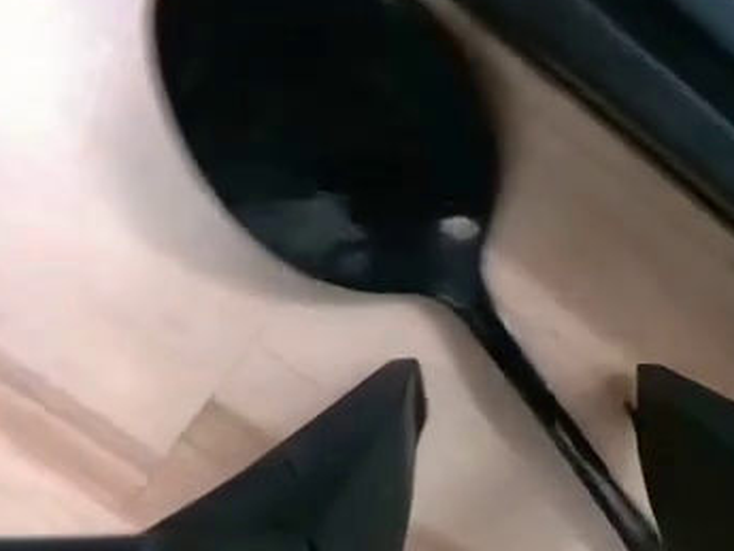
The camera is separated from the surface at (x=318, y=43) by 80 millimetres.
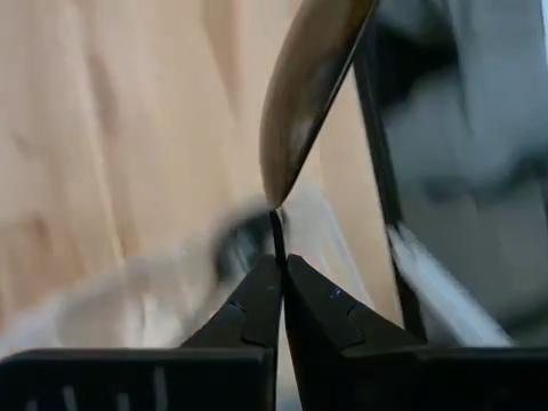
The camera is separated from the surface at (x=281, y=160) by 91 millimetres.
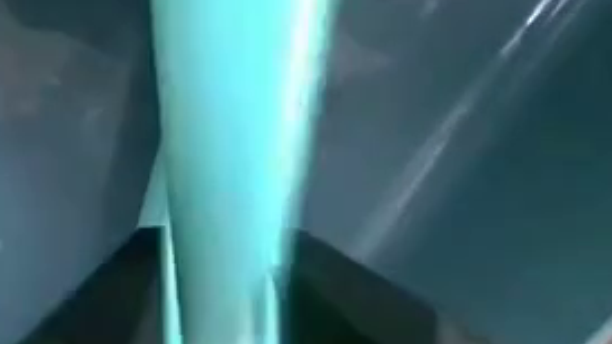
The camera is separated from the surface at (x=117, y=237) by 162 millimetres.
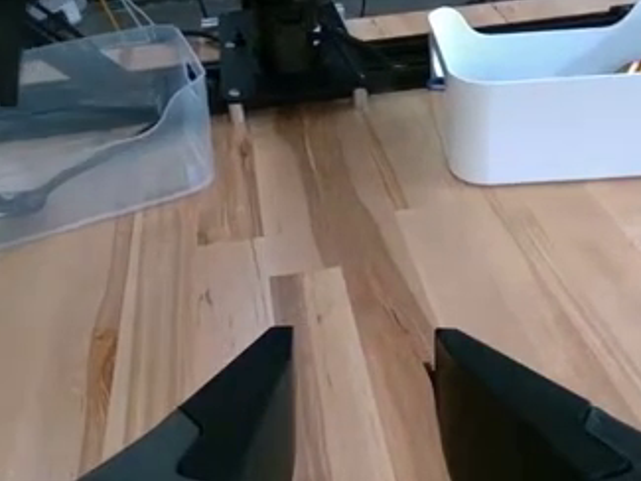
The camera is separated from the dark spoon near (x=38, y=196) by 420 millimetres.
